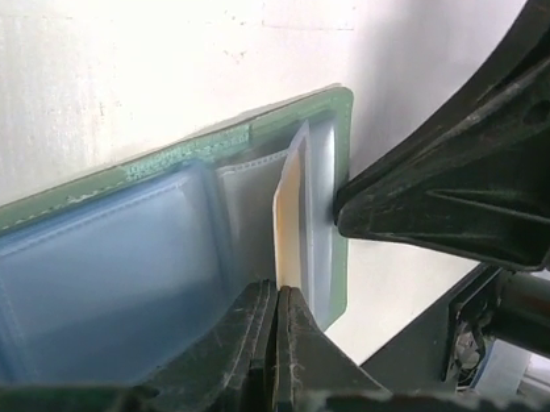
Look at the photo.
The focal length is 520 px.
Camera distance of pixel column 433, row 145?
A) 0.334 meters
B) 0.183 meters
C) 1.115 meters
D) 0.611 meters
B)
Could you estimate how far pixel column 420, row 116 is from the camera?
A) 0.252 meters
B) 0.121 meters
A)
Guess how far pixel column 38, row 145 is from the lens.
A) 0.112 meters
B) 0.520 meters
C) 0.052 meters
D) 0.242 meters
A)
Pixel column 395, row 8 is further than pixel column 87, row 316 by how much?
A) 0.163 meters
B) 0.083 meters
B)
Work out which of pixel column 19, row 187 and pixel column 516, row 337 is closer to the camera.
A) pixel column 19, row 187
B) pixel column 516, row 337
A)
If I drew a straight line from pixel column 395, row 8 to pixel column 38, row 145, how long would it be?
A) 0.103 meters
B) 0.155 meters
B)
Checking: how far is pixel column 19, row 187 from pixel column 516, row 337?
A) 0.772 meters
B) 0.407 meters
B)
